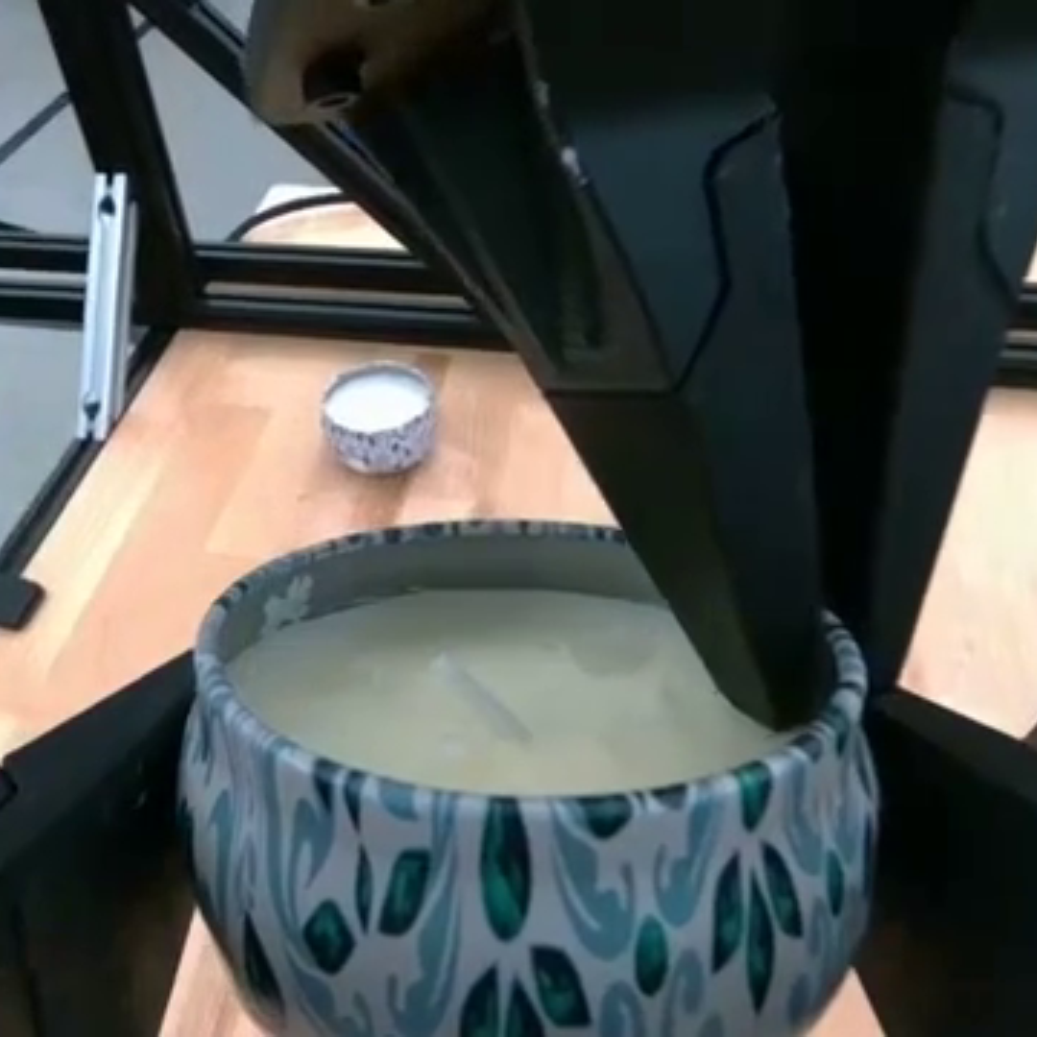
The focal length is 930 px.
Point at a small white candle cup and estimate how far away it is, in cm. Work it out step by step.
Position in the image: (378, 398)
Edge pixels: (321, 417), (433, 417)
Span in the image = 433 - 321 = 112 px
True span ≈ 5.9 cm
Depth = focal length * true span / span in the image = 930 * 5.9 / 112 = 49.0 cm
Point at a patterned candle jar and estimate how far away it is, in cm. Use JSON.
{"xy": [424, 911], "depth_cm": 6.2}
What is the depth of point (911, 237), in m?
0.073
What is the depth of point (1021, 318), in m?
0.520
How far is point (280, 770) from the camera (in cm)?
6.7
